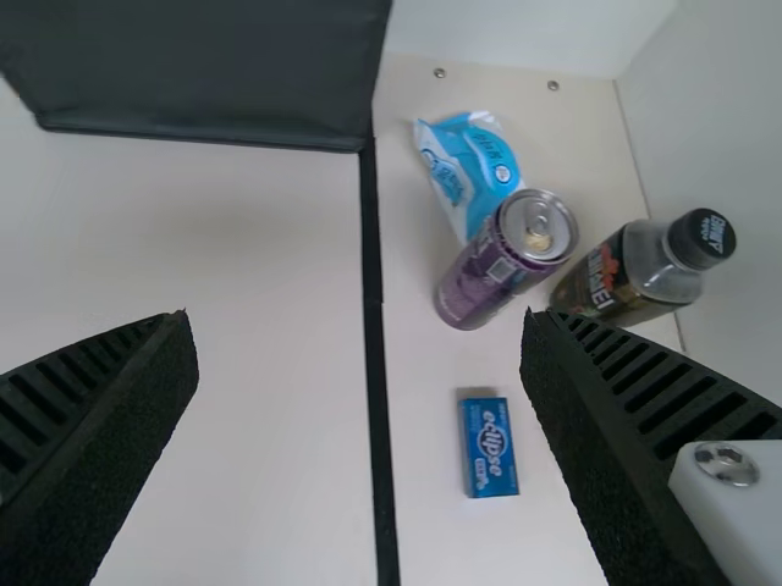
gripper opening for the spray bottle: Not in frame
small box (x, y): [489, 448]
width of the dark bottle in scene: 0.07 meters
